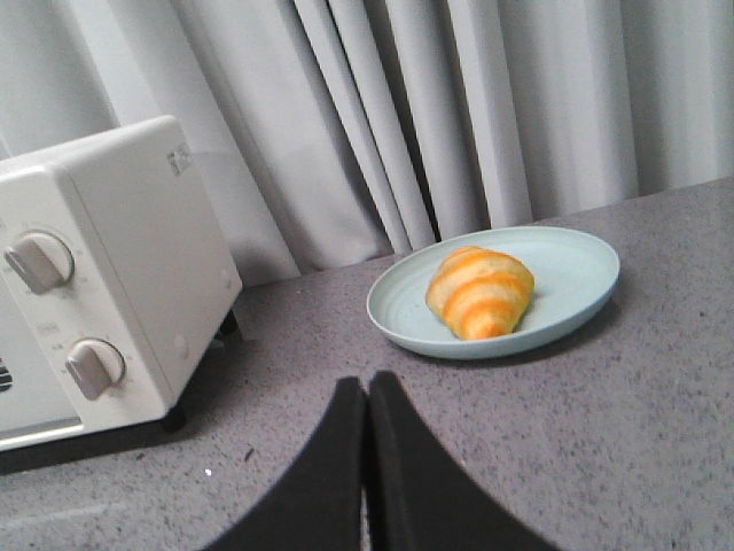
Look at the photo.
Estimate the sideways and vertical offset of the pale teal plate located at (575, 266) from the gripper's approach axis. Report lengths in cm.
right by 17.5 and down by 9.8
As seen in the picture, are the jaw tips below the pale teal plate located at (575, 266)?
yes
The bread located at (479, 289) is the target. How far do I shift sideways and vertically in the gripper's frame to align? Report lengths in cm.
right by 8.4 and down by 9.2
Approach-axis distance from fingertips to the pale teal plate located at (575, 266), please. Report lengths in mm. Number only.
341
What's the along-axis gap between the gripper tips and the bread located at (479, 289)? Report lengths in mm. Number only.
281
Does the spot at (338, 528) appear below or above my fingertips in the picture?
below
